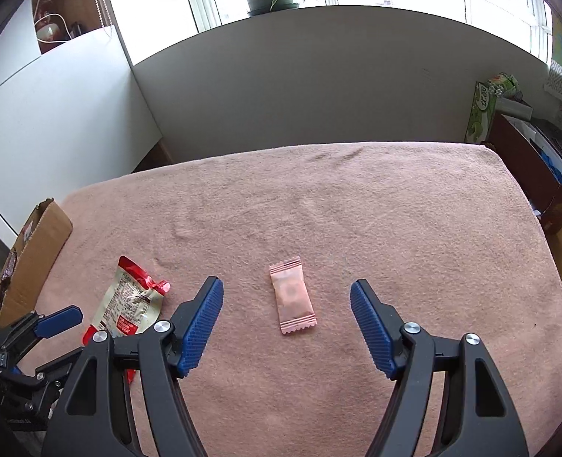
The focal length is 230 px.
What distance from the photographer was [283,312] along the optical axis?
0.136m

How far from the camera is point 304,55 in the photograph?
19.00 inches

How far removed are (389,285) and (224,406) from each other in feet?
0.420

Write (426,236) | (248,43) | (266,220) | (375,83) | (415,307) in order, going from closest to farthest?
(415,307)
(426,236)
(266,220)
(248,43)
(375,83)

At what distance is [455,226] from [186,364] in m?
0.196

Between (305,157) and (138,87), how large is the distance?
765mm

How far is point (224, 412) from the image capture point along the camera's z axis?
9.9cm

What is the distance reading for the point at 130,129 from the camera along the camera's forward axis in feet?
1.941

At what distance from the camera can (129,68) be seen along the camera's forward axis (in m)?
0.505

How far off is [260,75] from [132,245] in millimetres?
577

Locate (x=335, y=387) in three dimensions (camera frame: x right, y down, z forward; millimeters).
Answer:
(29, 88, 100)

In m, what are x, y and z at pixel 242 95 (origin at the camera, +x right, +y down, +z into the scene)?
(-0.118, -0.402, 0.602)

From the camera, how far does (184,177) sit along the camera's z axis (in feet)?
0.858

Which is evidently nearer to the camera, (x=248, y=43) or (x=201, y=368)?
(x=201, y=368)

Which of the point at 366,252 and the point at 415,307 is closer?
the point at 415,307

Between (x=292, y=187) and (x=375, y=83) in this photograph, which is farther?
(x=375, y=83)

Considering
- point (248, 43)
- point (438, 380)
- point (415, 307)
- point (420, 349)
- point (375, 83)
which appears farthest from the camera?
point (375, 83)

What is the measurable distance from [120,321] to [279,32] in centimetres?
67.7

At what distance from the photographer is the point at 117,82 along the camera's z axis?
18.91 inches

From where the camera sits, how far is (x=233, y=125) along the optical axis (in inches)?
27.10

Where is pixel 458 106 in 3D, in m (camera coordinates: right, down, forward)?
(0.560, -0.383, 0.476)

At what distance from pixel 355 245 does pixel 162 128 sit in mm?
848

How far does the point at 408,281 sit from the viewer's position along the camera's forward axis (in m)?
0.130
